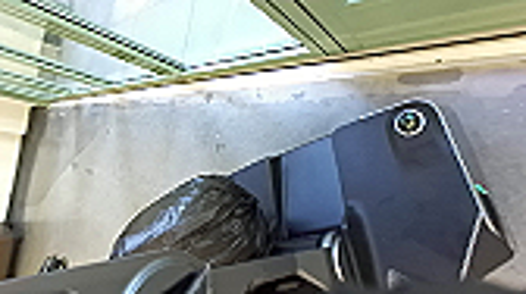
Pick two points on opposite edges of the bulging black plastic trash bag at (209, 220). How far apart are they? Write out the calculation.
True size ≈ 27.2 cm
Edge pixels: (133, 220), (264, 220)
Apparent size = 264 - 133 = 131 px
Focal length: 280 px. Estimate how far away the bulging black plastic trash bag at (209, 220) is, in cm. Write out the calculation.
Depth = focal length · true size / apparent size = 280 · 27.2 / 131 = 58.1 cm
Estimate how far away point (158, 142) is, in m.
1.689
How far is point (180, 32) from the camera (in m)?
1.708
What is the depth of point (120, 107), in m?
2.105
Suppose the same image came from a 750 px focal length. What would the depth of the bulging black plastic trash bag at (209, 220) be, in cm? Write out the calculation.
Depth = focal length · true size / apparent size = 750 · 27.2 / 131 = 155.7 cm
